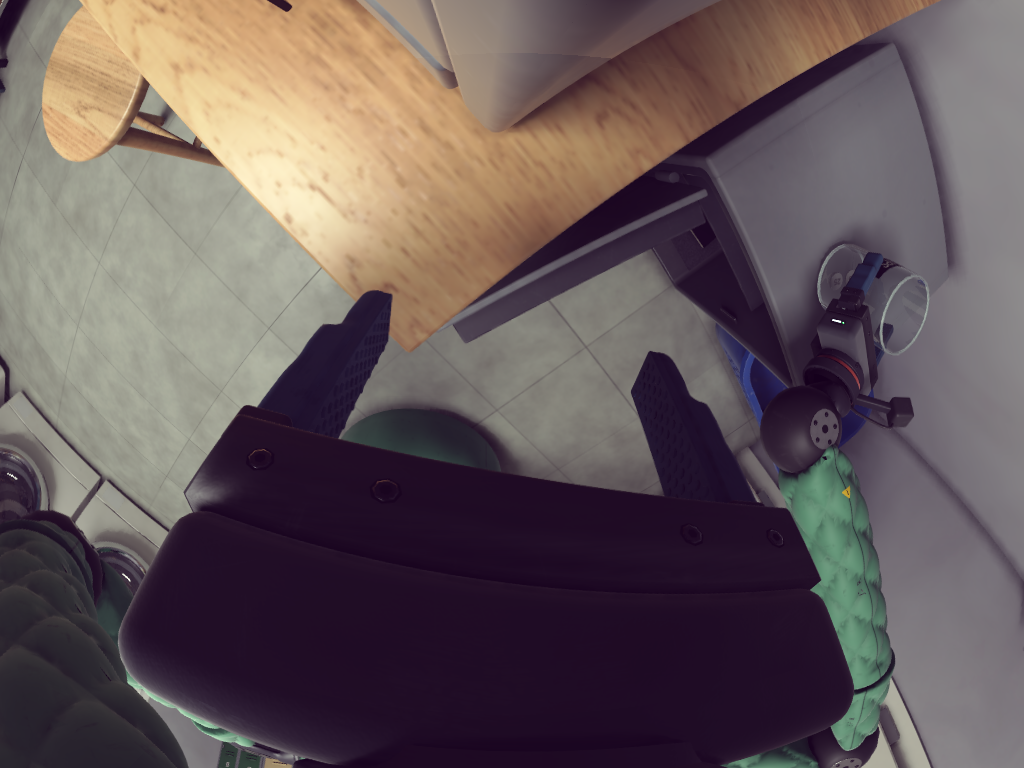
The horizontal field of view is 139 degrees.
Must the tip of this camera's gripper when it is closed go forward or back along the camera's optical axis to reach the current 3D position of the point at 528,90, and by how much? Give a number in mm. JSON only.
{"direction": "back", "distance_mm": 91}

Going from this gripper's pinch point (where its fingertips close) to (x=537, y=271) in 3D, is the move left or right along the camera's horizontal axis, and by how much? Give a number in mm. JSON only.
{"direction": "right", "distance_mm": 25}

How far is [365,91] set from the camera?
17.5cm

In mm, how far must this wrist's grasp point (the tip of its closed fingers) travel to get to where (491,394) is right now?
990

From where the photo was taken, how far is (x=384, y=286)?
0.23 metres

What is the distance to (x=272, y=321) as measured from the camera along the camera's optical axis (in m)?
0.98

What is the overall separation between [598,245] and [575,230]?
3.00 inches

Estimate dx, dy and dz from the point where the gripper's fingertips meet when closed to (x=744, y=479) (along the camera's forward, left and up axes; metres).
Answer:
(-0.052, -0.060, -0.040)

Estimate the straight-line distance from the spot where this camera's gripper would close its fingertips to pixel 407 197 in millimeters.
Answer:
119

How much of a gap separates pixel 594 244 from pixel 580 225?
87 mm

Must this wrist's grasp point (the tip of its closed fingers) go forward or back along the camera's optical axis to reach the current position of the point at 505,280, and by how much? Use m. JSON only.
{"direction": "forward", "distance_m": 0.323}

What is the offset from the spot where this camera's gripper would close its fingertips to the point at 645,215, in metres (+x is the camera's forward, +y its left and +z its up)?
(0.273, -0.145, 0.172)

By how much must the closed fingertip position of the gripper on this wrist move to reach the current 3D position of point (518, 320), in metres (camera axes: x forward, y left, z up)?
(0.882, -0.013, 0.143)

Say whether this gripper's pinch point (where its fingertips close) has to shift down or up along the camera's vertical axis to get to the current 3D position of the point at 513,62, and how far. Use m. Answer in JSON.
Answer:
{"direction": "up", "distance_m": 0.028}

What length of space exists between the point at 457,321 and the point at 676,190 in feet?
1.01

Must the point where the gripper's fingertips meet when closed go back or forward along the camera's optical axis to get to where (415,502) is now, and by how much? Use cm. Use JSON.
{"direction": "back", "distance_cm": 9.4}

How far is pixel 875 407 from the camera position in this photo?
30.9 cm

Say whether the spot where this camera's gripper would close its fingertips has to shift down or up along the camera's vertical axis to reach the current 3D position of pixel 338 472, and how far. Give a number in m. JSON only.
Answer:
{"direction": "down", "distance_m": 0.028}

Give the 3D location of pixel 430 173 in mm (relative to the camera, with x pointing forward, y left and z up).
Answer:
(203, 43, 112)

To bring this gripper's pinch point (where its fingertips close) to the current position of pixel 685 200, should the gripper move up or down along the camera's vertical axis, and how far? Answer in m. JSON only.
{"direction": "up", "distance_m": 0.191}
